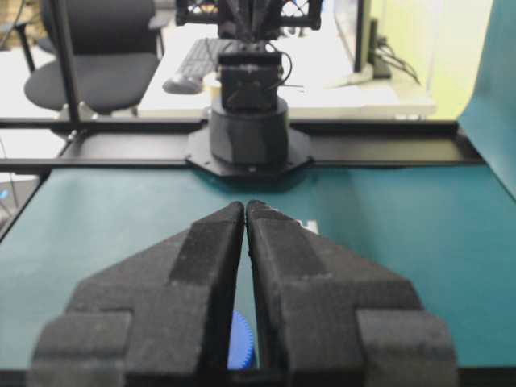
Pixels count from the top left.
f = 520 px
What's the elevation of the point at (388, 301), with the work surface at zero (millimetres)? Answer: 330 millimeters.
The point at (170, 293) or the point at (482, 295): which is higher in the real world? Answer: The point at (170, 293).
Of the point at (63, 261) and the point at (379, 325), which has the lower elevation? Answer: The point at (63, 261).
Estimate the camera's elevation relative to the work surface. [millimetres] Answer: 377 millimeters.
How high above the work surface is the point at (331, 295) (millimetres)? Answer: 330 millimeters.
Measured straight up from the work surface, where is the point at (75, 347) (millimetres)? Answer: 331 millimeters.
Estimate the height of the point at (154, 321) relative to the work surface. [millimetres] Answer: 331 millimeters.
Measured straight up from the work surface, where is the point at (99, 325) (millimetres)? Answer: 331 millimeters.
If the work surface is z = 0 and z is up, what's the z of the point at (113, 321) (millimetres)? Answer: 331 millimeters.
